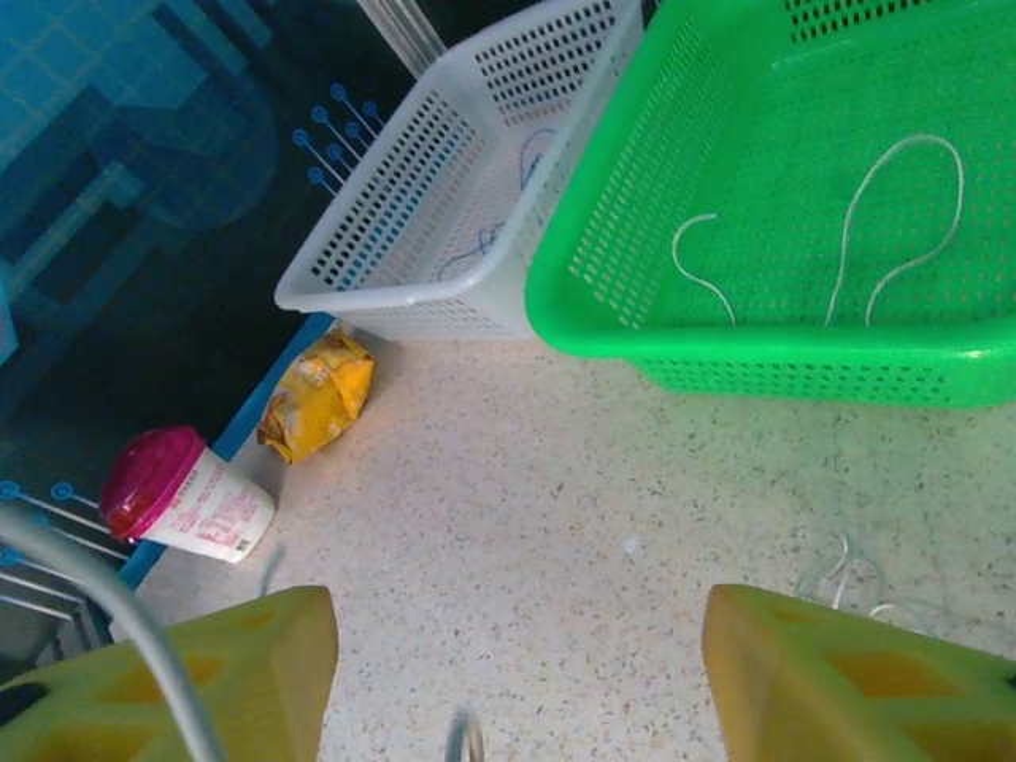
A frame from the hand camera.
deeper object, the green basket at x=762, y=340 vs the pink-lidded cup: The pink-lidded cup.
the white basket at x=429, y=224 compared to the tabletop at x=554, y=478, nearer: The tabletop.
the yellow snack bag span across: 0.112 metres.
